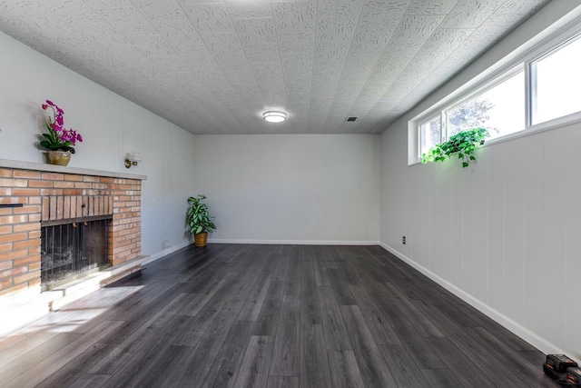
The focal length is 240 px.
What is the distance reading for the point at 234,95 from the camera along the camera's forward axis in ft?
10.8

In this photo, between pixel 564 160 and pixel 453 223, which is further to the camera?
pixel 453 223

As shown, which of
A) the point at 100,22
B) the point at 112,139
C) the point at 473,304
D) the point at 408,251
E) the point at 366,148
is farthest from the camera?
the point at 366,148

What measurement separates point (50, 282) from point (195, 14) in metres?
2.86

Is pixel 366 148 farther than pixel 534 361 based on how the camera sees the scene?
Yes

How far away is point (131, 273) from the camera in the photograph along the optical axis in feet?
10.8

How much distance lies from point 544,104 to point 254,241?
4802 mm

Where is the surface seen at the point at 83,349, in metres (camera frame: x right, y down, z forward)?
(-1.48, 1.11, 1.68)

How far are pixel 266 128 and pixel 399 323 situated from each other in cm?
408

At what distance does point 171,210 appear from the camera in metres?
4.53

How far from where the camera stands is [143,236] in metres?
3.76

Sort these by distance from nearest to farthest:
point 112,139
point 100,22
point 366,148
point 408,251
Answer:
point 100,22, point 112,139, point 408,251, point 366,148

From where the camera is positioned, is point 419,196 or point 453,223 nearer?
point 453,223

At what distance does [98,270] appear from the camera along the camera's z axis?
9.61 ft

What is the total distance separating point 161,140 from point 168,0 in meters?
3.00

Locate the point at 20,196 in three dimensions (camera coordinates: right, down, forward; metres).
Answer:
(-2.36, 0.02, 2.06)

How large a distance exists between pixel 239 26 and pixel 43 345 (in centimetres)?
284

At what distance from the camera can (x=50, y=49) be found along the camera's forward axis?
2.22 metres

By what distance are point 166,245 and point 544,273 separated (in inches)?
192

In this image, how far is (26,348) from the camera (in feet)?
5.56

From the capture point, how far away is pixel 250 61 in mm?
2434

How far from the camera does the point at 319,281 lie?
3012 mm

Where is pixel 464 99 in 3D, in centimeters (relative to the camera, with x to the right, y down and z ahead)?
(195, -106, 265)
